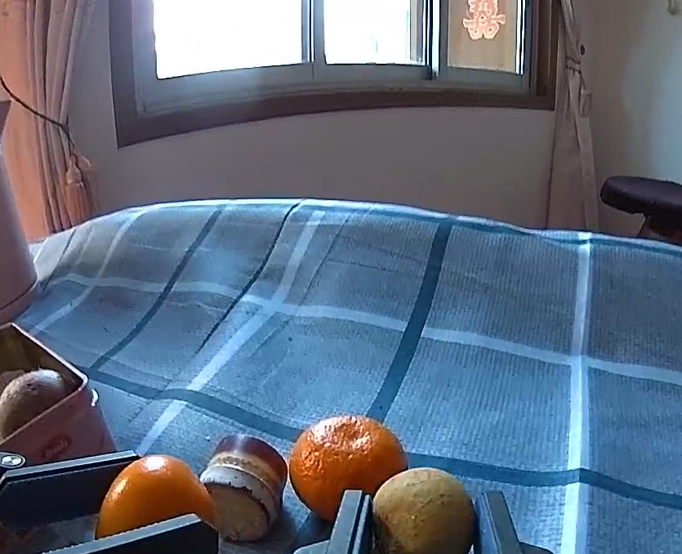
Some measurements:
Does the surface at (429, 441) lie farther from the camera than the surface at (605, 3)? Write 1 for yes and 0 for no.
0
Quick check: how far is the surface at (605, 3) from the surface at (401, 265)? Reply in plain English.
About 2433 millimetres, straight-line.
How much distance separates the camera from the surface at (221, 452)? Reply in plain English.
Around 187 millimetres.
Which has more distance from the camera: the surface at (29, 513) or the surface at (401, 265)? Reply in plain English.
That's the surface at (401, 265).
Of the two, the surface at (125, 76) and the surface at (305, 367), which one is farther back? Reply in plain English.
the surface at (125, 76)
